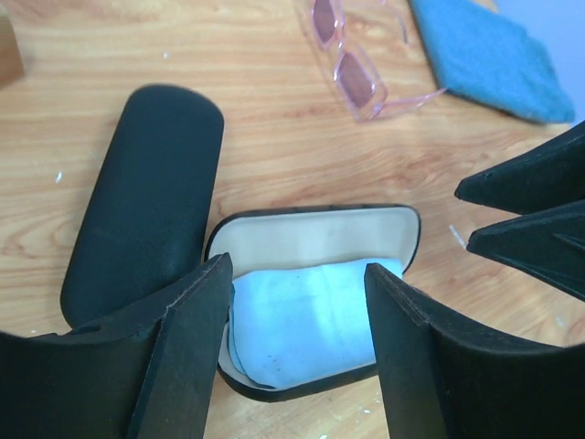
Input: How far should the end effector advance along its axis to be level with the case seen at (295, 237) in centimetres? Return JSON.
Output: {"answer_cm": 5.8}
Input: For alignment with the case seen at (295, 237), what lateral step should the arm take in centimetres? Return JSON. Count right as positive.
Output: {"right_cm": -0.2}
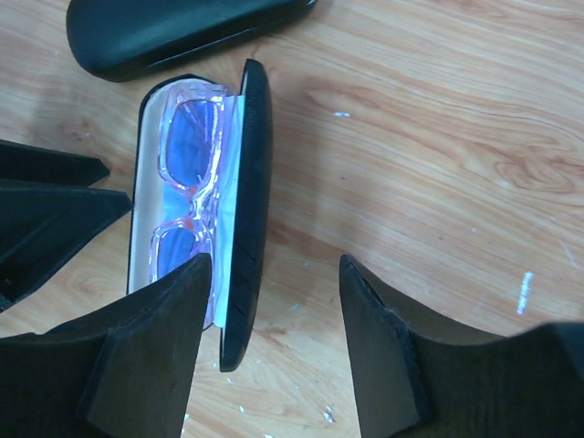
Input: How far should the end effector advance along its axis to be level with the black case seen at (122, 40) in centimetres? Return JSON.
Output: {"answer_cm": 13.5}
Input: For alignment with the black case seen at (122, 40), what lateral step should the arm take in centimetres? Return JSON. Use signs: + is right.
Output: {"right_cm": -9.3}
